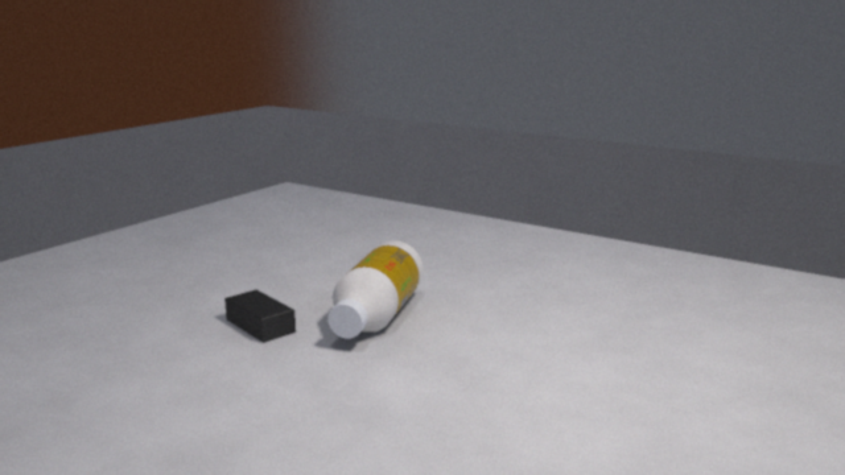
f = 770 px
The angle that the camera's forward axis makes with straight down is 72 degrees.
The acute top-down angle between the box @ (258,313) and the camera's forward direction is 41 degrees.
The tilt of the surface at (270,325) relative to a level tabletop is 89 degrees.
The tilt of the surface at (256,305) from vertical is 90 degrees.
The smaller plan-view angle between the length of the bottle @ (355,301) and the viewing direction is 16 degrees.
